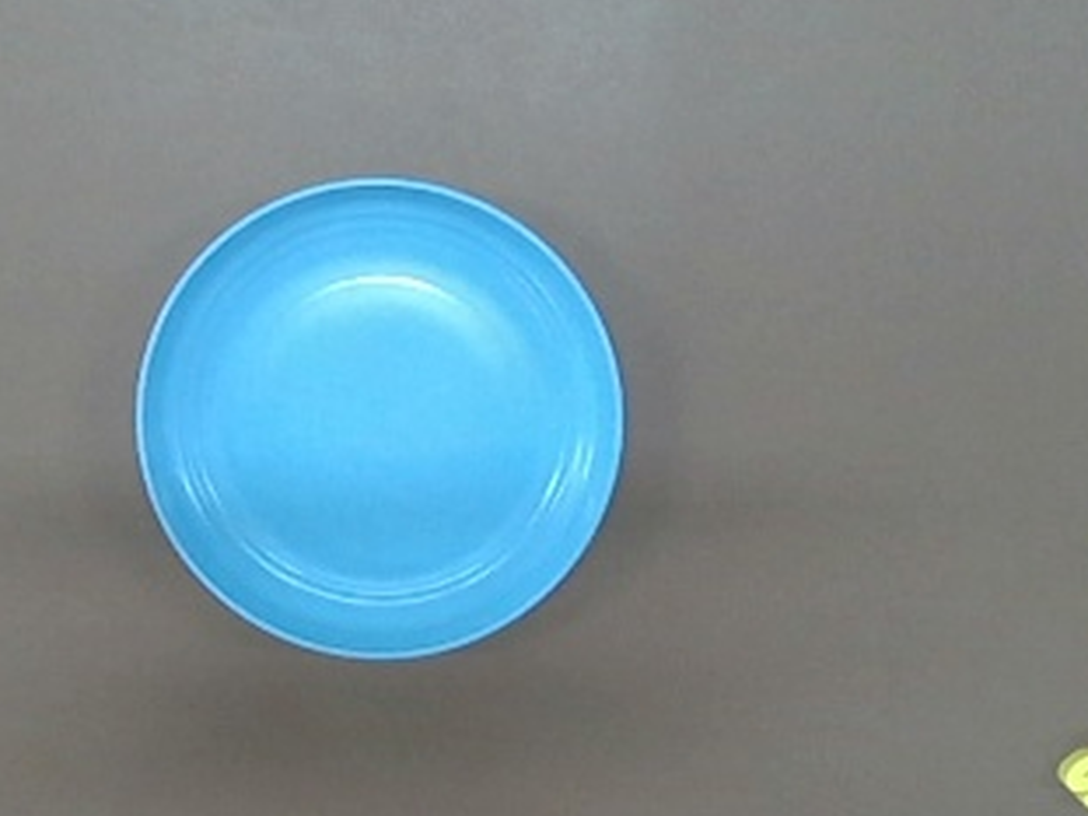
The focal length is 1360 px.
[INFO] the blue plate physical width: 0.197 meters
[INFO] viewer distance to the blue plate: 0.568 meters
